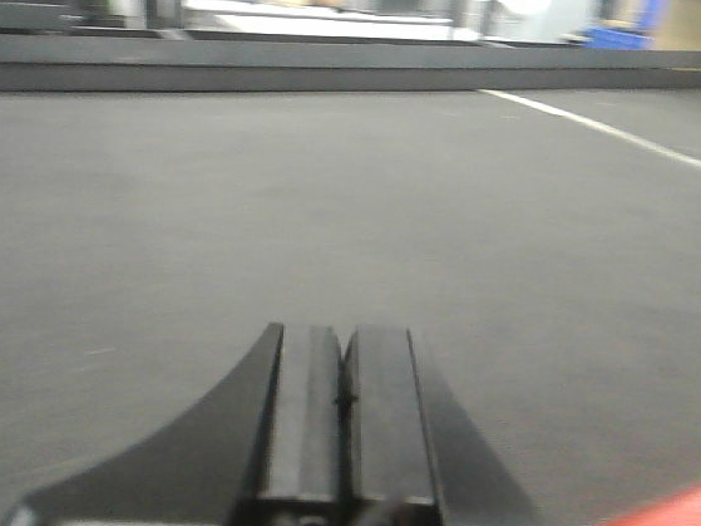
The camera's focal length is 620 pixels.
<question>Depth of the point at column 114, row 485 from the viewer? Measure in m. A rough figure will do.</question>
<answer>Approximately 0.07m.</answer>
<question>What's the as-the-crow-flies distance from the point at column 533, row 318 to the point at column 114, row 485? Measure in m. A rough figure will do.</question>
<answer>Approximately 0.43m.</answer>
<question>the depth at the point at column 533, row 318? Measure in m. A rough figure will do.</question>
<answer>Approximately 0.47m.</answer>
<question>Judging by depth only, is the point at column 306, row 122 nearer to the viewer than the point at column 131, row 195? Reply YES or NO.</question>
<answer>NO.</answer>
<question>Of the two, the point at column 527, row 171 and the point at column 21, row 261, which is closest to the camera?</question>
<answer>The point at column 21, row 261.</answer>
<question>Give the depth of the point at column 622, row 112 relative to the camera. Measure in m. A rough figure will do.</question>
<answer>Approximately 1.07m.</answer>
